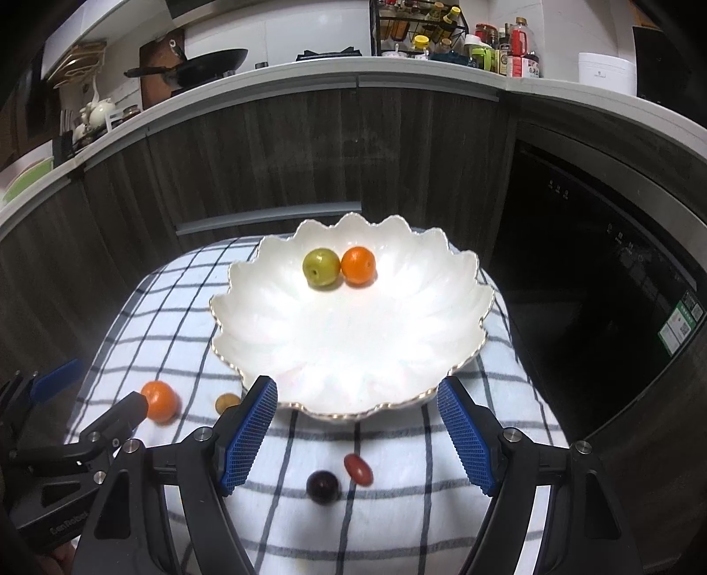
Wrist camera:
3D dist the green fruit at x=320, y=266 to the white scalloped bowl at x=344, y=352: 0.110 m
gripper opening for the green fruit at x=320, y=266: 0.046 m
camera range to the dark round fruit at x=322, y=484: 0.165 m
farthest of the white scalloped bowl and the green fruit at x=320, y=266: The green fruit
